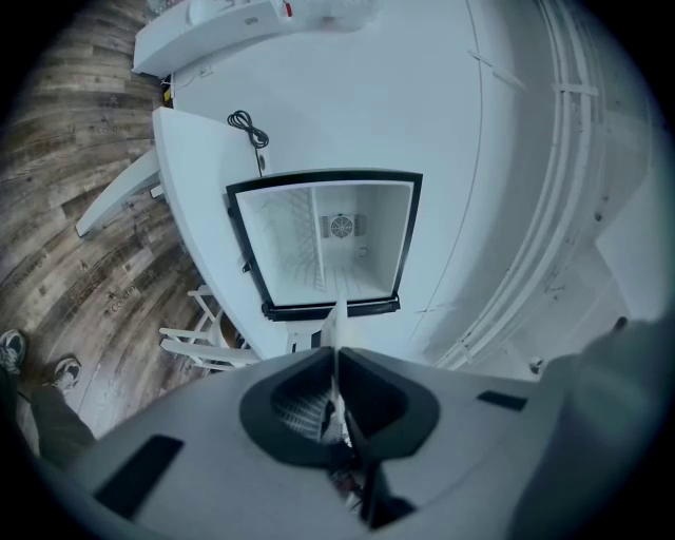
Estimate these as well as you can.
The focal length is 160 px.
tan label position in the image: Not visible
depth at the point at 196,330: 81.3 cm
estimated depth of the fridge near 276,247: 56.3 cm
